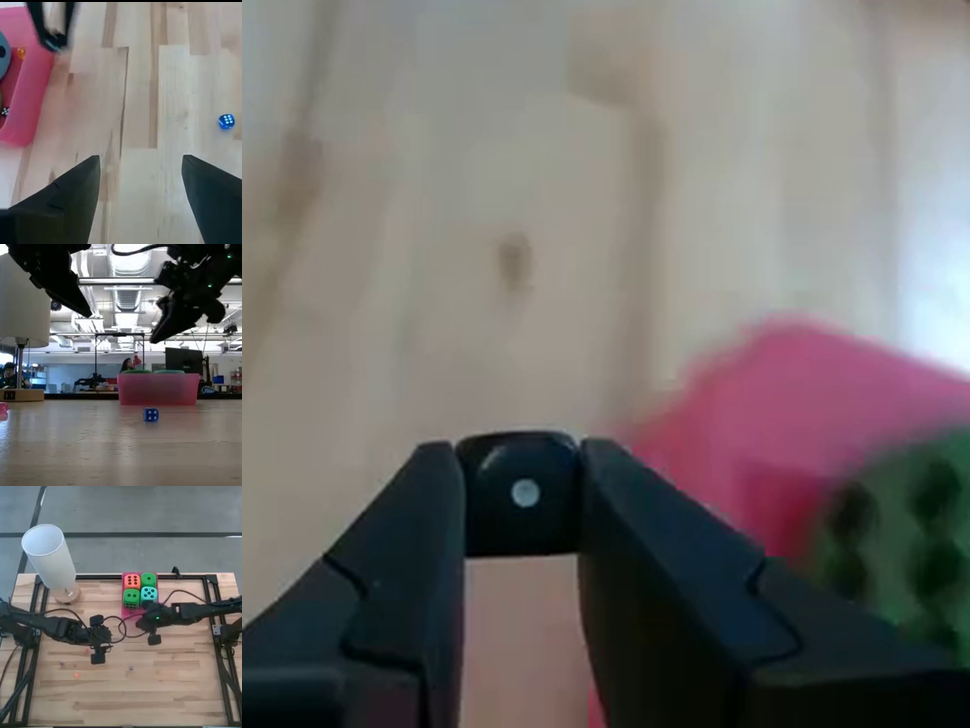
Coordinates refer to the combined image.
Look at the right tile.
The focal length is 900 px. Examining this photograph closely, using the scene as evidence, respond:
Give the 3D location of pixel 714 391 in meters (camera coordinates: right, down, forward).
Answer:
(0.024, 0.006, 0.217)

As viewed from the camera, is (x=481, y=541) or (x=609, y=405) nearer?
(x=481, y=541)

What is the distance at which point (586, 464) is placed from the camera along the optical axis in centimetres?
10.1

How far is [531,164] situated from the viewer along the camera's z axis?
27.9 centimetres

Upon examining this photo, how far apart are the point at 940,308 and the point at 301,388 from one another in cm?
23.0

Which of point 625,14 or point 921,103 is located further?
point 921,103

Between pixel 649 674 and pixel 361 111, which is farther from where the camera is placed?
pixel 361 111

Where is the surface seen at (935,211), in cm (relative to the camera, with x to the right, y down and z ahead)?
(12.0, -5.7, 35.9)

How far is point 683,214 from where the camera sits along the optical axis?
301 millimetres

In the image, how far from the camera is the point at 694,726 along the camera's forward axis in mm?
70

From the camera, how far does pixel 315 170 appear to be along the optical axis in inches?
9.58

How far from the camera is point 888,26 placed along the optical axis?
0.384m

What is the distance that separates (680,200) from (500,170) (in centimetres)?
6.3

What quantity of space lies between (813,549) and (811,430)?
0.033 m

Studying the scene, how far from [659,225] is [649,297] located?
0.026 meters

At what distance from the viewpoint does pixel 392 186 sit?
9.98 inches

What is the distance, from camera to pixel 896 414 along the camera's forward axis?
0.822 feet
